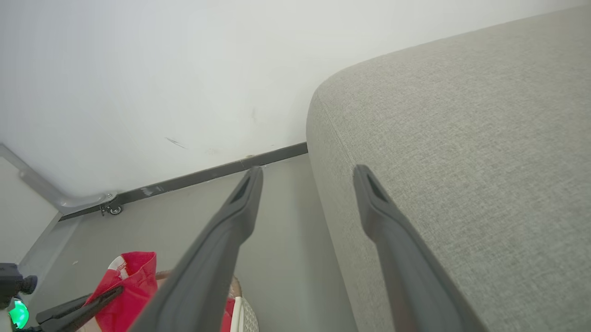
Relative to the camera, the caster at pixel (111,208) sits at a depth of 0.812 m.
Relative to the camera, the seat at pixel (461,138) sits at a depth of 0.193 m.
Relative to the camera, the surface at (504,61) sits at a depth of 0.247 m.
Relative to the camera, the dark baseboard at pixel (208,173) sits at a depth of 0.837 m.
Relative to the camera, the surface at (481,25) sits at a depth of 0.587 m.
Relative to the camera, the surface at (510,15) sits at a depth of 0.574 m.
